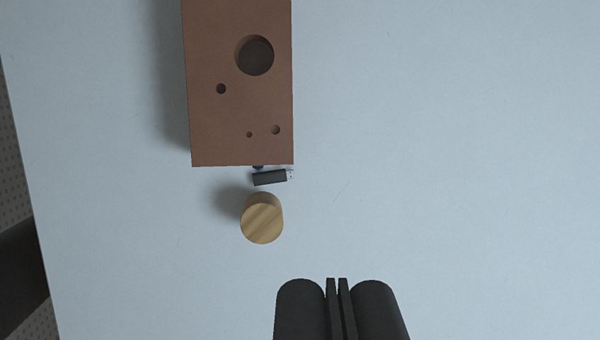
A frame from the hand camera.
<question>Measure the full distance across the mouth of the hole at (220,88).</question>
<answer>0.8 centimetres</answer>
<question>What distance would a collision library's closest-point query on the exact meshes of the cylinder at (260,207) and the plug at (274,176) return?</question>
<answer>0.6 centimetres</answer>
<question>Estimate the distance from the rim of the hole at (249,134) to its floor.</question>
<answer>0.3 centimetres</answer>
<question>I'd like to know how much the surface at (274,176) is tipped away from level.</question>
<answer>2 degrees</answer>
